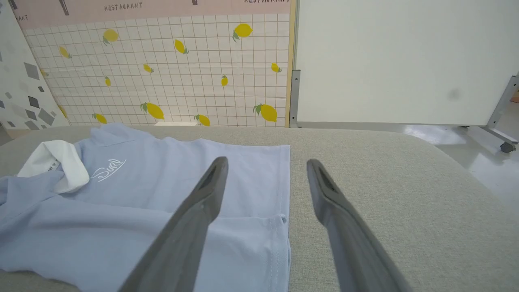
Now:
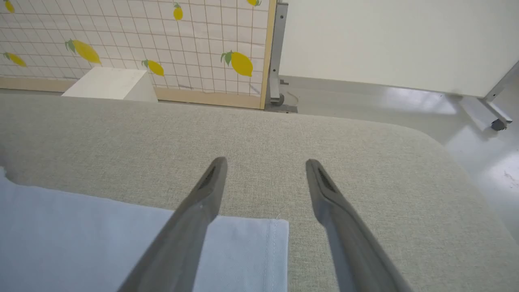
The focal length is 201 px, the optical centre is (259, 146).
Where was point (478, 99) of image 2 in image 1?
[481, 127]
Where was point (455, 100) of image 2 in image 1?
[462, 131]
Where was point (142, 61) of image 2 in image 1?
[195, 116]
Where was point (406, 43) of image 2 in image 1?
[399, 88]
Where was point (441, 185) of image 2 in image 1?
[417, 154]
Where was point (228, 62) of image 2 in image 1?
[258, 112]
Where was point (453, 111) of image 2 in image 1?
[463, 141]
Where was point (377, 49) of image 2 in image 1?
[376, 95]
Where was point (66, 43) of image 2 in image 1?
[141, 105]
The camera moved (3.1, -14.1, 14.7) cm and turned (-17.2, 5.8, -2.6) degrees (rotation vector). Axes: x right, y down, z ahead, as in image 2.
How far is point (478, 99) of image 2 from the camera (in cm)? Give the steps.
Same point in image 1: (481, 127)
Lens distortion: too large to triangulate
Depth by eye: about 101.8 cm
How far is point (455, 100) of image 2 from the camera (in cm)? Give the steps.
Same point in image 1: (462, 131)
Lens distortion: too large to triangulate
Depth by eye: about 106.7 cm
